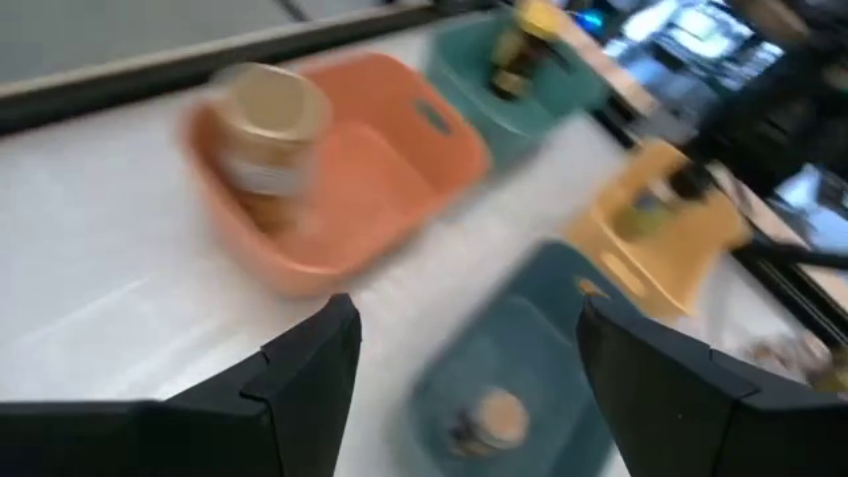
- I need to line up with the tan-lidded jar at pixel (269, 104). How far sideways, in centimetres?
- 10.3 cm to the left.
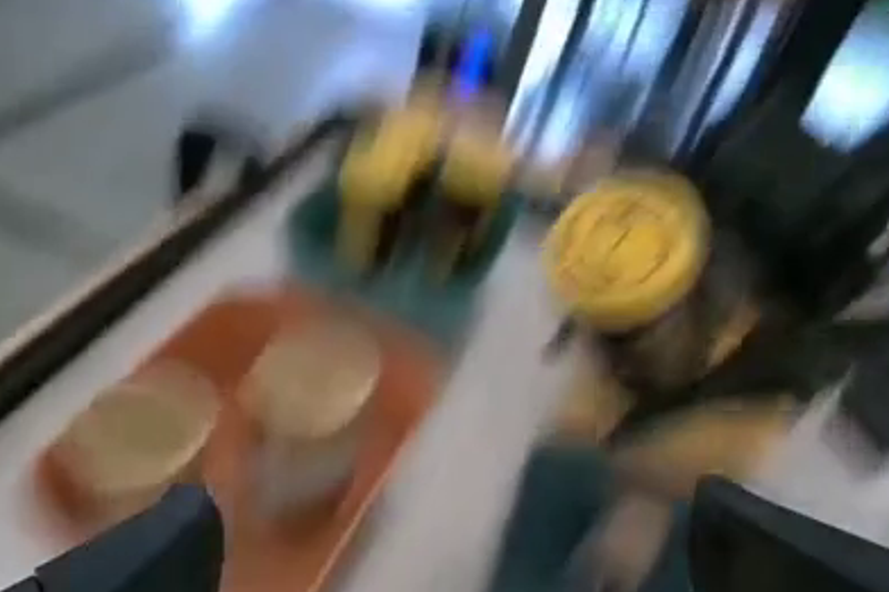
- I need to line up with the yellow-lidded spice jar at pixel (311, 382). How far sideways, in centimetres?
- 4.6 cm to the left.
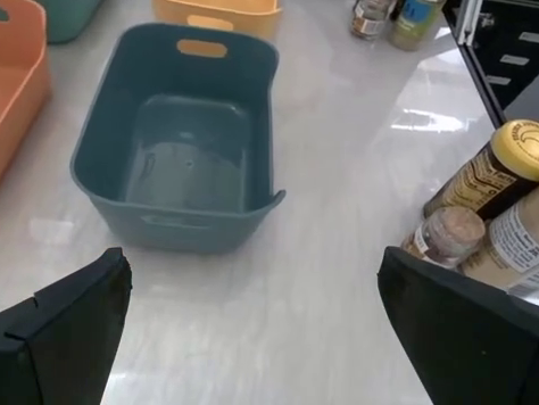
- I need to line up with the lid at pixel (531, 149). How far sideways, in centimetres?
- 20.3 cm to the right.
